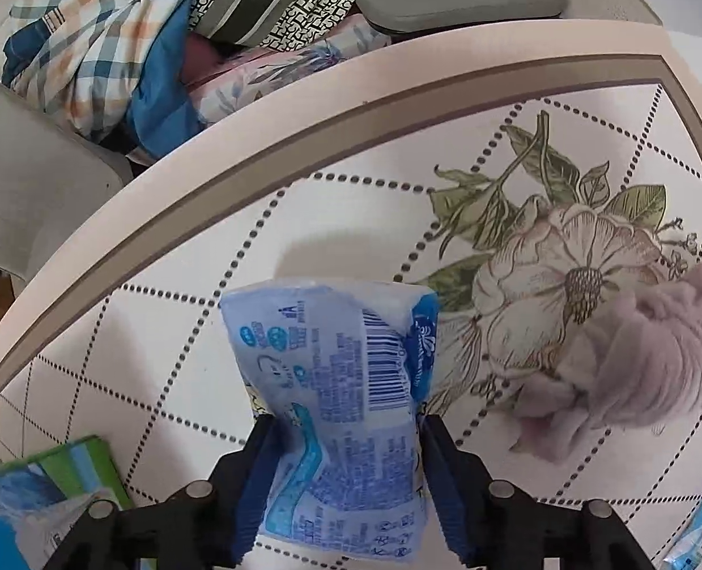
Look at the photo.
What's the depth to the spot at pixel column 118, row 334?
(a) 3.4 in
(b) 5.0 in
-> b
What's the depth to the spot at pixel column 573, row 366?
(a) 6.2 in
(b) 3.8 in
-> b
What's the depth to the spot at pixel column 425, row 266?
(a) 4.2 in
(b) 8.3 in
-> a
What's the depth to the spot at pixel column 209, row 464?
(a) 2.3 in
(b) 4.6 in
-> b
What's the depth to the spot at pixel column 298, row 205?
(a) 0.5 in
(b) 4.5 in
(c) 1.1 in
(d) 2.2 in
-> b
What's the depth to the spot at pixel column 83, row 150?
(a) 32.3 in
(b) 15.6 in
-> b
